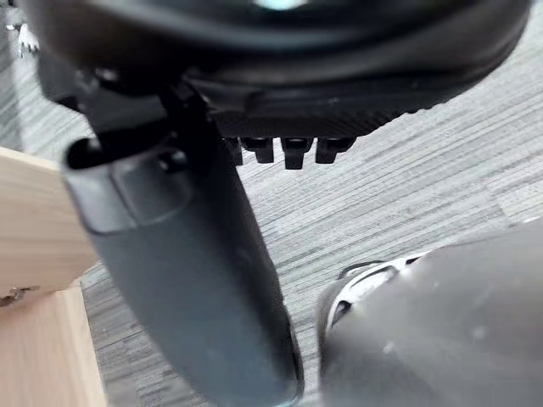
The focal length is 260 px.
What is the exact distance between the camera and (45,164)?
1.341ft

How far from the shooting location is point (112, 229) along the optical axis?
1.85 inches

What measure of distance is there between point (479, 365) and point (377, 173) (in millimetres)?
555

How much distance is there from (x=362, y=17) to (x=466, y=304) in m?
0.073

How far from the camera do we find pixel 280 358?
7.2 centimetres

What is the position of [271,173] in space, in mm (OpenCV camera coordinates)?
(-15, -84, 647)

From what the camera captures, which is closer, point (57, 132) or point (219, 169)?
point (219, 169)

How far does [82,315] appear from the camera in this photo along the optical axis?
30.24 inches

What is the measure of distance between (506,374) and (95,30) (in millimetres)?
120

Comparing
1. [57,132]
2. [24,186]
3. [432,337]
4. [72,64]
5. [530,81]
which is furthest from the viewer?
[57,132]

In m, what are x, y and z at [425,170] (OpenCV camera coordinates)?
(0.311, -0.077, 0.538)

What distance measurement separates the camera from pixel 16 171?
1.221 feet

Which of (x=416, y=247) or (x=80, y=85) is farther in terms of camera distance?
(x=416, y=247)

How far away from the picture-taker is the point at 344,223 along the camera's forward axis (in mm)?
576

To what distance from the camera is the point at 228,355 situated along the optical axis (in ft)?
0.210

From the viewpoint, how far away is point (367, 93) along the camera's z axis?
0.053 metres

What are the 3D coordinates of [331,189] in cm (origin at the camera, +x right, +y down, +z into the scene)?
(12.6, -4.0, 59.4)

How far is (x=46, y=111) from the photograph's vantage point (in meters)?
0.948

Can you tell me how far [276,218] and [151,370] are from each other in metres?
0.535

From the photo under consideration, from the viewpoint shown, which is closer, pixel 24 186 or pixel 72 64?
pixel 72 64

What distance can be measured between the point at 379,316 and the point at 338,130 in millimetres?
60

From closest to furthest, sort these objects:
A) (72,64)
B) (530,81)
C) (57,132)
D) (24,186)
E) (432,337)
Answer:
(72,64)
(432,337)
(24,186)
(530,81)
(57,132)

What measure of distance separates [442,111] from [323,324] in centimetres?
60.6
